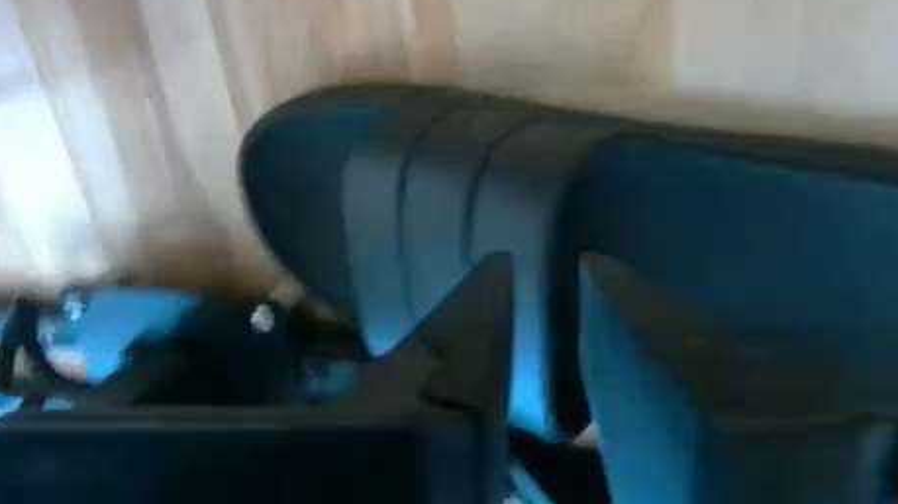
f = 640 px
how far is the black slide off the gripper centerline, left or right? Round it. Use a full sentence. Laterally, the black slide lies away from the gripper tips by 10 cm to the right.
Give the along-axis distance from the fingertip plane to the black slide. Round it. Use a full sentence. The approach depth from the fingertips to the black slide is about 7 cm.
